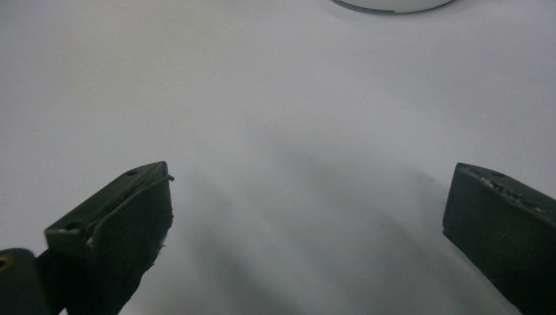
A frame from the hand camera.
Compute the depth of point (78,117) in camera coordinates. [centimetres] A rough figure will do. 17 centimetres.
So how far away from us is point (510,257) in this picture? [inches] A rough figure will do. 3 inches.
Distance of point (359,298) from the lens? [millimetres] 100 millimetres.
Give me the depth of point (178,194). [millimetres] 130 millimetres.
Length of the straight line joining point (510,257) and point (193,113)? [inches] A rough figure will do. 6 inches.
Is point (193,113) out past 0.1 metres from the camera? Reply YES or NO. YES.
